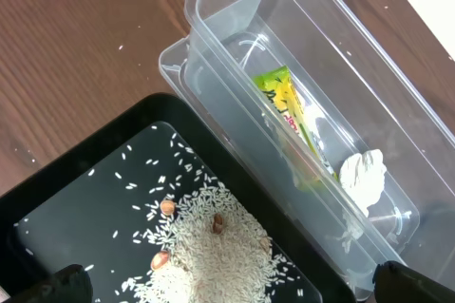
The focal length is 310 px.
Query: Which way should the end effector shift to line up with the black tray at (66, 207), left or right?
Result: Left
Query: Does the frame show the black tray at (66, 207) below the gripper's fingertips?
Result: No
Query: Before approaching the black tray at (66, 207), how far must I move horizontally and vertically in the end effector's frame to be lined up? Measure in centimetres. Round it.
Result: Left 14 cm / down 7 cm
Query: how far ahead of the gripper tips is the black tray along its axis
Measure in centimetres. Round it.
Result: 15 cm
